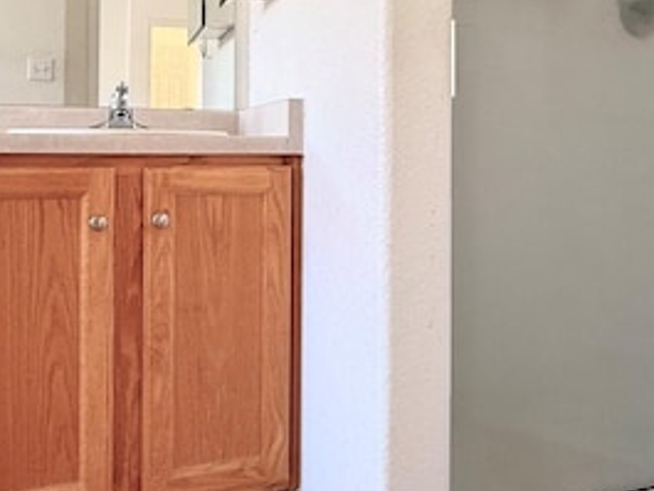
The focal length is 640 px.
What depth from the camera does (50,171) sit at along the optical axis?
3.98 ft

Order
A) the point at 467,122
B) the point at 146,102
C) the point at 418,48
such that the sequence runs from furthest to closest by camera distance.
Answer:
the point at 146,102, the point at 467,122, the point at 418,48

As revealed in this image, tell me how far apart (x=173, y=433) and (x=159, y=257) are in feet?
1.18

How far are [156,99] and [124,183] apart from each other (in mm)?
533

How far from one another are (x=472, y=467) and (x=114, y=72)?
1283mm

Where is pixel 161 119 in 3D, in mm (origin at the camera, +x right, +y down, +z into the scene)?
(-453, -356, 1702)

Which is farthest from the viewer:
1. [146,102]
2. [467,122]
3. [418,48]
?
[146,102]

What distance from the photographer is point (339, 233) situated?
3.71 feet

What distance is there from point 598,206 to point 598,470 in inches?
20.7

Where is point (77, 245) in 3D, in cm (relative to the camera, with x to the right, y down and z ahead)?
(-49, -1, 125)

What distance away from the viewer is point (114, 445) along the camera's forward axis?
1.34 meters

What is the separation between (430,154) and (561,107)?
452 mm

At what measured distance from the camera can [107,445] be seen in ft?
4.36

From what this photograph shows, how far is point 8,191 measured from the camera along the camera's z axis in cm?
119

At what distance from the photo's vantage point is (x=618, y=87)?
126 cm

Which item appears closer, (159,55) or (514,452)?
(514,452)

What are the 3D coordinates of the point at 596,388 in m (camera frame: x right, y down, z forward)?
(0.55, 0.28, 1.36)

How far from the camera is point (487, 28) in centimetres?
113

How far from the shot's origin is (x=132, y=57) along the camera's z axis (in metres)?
1.69

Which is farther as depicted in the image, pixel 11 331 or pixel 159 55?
pixel 159 55

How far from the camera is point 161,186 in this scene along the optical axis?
1.28 m

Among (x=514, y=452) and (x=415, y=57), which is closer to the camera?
(x=415, y=57)

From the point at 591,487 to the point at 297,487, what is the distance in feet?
1.96
